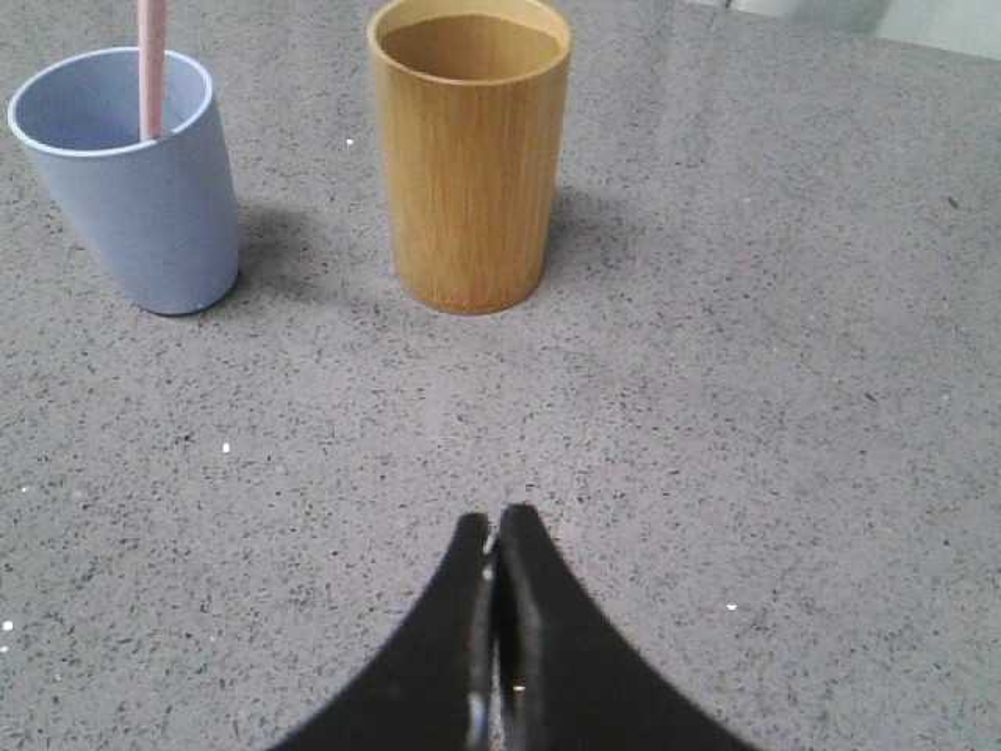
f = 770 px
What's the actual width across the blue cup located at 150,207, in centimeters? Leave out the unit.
7.3

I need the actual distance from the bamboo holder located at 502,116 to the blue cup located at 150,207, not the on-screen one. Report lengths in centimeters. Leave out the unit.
14.8

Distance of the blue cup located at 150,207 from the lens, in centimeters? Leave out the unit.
31.7

